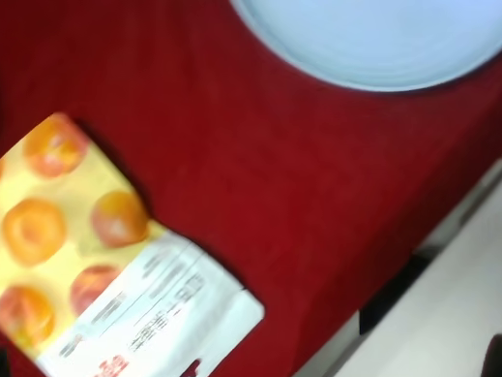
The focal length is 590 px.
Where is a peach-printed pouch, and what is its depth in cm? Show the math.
Location: (112, 302)
Edge pixels: (23, 350), (151, 218)
Span in the image = sqrt((151 - 23)^2 + (350 - 218)^2) = 184 px
Actual span ≈ 12.9 cm
Depth = focal length * actual span / span in the image = 590 * 12.9 / 184 = 41.4 cm
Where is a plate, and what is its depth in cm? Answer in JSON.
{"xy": [388, 46], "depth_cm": 41.9}
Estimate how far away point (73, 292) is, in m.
0.411
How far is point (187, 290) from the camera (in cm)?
40.9
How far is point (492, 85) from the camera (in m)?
0.420
